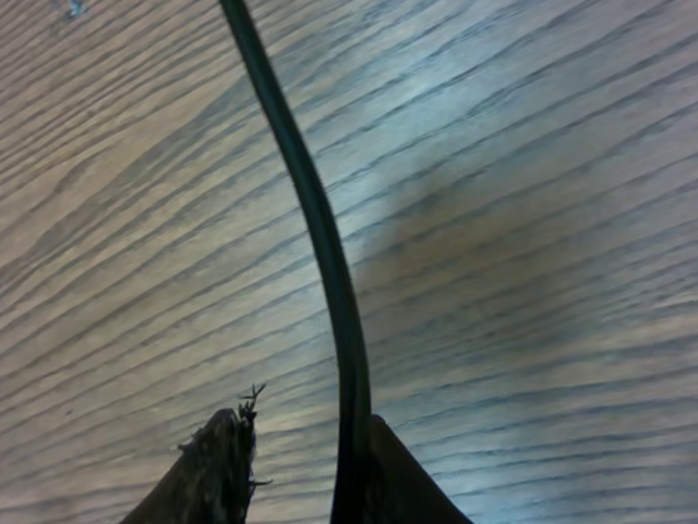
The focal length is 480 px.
Question: does the point at [695, 301] sit further than 9.1 cm away from the lens
Yes or no?
Answer: Yes.

Question: depth of the point at [325, 481] relative to the point at [426, 66], how much more
Answer: My estimate is 2.8 cm.

Question: Is the point at [253, 109] in excess of 30 cm from the lens? Yes or no?
Answer: No.

Question: Estimate depth: the point at [402, 261].
Answer: That's 16.3 cm.

Question: What's the as-the-crow-flies distance from the point at [325, 481] to the point at [695, 301]?
Answer: Roughly 13.5 cm.

